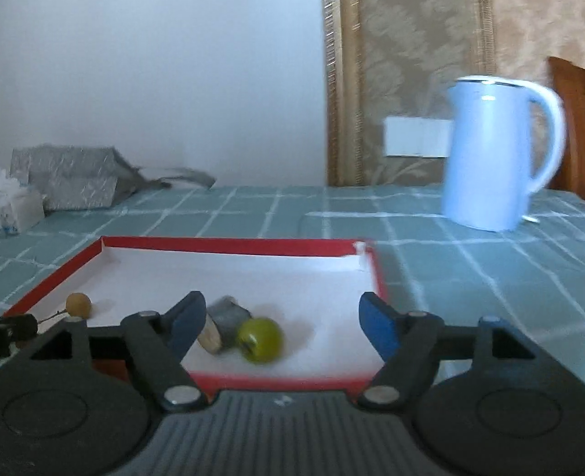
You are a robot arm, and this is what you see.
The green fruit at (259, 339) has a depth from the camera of 22.0 centimetres.
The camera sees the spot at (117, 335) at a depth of 7.9 centimetres.
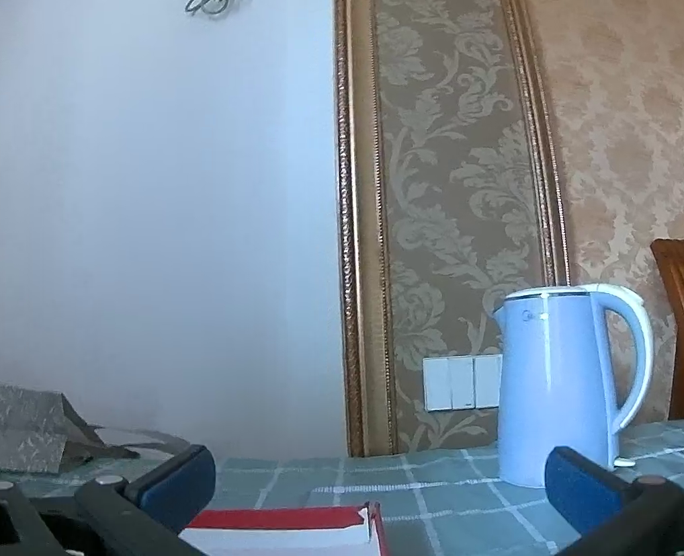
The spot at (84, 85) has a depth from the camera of 100.9 centimetres.
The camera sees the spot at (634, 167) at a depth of 93.6 centimetres.
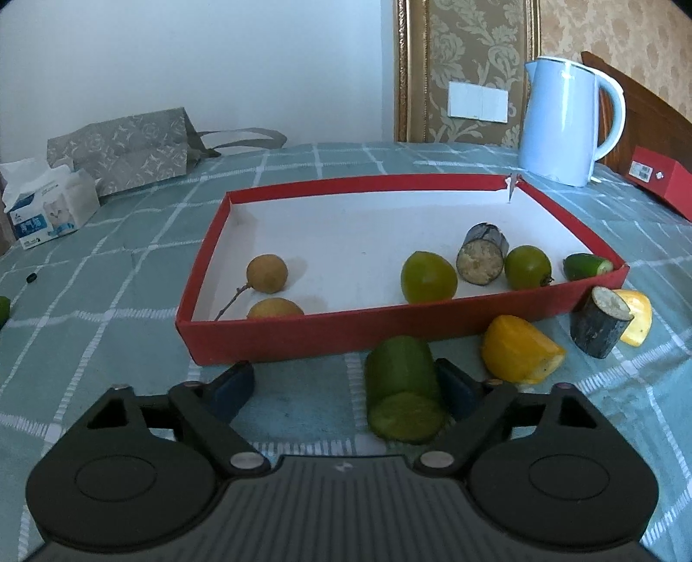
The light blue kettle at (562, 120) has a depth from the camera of 40.7 centimetres.
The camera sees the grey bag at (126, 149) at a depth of 40.7 centimetres.
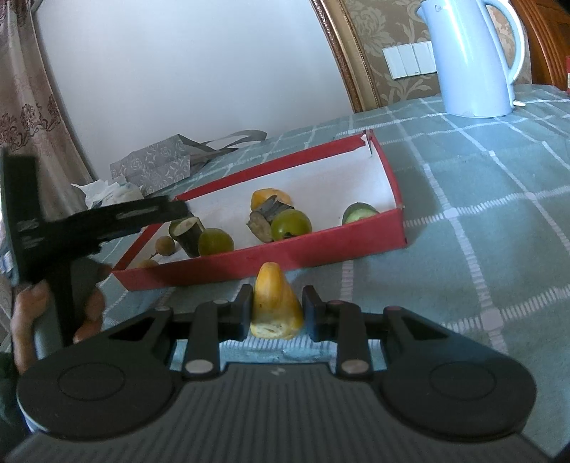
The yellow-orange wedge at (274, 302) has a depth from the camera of 12.2 centimetres.
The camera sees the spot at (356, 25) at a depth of 52.3 centimetres.
